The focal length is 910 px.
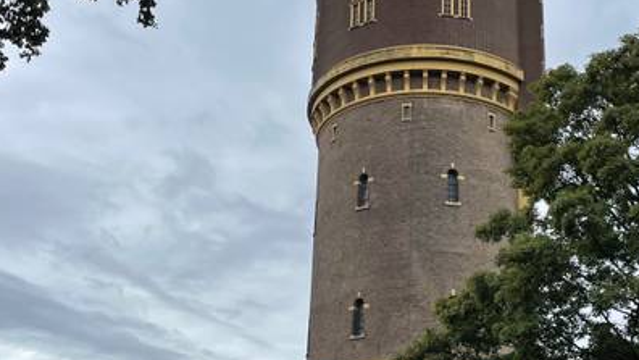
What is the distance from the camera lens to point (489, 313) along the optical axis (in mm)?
19305

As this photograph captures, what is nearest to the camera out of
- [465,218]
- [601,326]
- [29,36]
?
[29,36]

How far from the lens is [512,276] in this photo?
57.6 feet

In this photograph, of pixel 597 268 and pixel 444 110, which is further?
pixel 444 110

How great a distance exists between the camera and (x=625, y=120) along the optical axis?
18.4 metres

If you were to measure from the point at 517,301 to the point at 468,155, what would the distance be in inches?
784

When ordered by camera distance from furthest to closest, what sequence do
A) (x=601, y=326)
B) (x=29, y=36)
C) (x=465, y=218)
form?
(x=465, y=218)
(x=601, y=326)
(x=29, y=36)

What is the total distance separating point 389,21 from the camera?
38953 mm

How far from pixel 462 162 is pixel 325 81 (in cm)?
740

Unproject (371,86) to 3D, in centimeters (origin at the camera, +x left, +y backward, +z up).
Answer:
(-221, -3823, 389)

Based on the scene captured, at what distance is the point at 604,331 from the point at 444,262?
1767cm

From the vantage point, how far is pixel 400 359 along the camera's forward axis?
21.3m

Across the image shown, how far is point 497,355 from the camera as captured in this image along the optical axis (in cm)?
1945

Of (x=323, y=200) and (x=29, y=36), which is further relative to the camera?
(x=323, y=200)

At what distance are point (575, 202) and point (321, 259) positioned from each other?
21246 mm

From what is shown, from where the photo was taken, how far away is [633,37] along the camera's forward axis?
20.1 m

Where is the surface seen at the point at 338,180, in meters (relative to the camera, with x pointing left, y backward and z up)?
(-0.79, -38.09, -0.01)

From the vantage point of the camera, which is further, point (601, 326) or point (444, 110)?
point (444, 110)

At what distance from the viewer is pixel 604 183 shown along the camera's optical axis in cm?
1803

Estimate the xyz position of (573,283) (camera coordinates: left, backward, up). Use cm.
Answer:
(-491, -1727, -199)

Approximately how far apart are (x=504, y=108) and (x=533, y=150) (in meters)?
18.8

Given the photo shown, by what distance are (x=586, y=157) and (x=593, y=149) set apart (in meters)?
0.22

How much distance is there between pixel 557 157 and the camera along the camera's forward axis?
19264 mm
